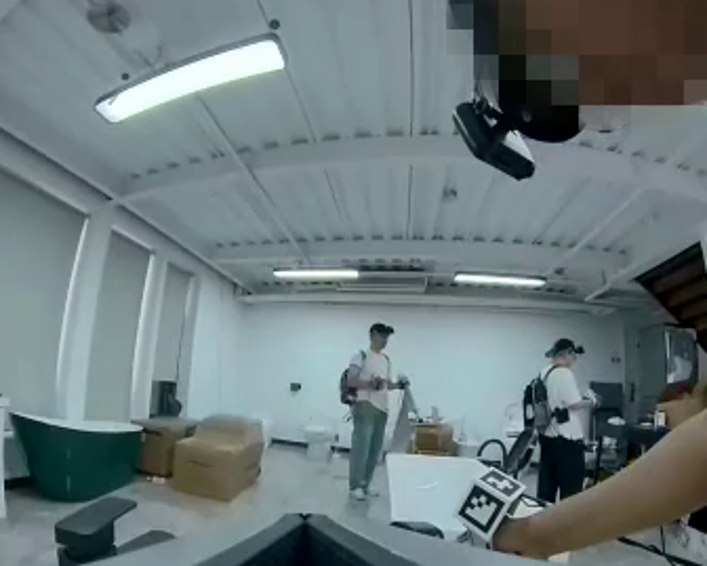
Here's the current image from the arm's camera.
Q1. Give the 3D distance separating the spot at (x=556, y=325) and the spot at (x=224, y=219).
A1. 16.7ft

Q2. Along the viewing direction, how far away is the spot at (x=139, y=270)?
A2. 11.1ft, roughly.

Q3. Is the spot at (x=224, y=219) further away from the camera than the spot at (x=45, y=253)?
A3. Yes

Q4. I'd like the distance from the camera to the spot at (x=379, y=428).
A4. Estimated at 9.2ft.

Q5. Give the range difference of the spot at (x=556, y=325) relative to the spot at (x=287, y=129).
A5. I'd say 7.8ft.

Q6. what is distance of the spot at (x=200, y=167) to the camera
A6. I'd say 8.6ft.

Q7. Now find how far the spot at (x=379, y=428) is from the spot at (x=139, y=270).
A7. Approximately 10.9ft.

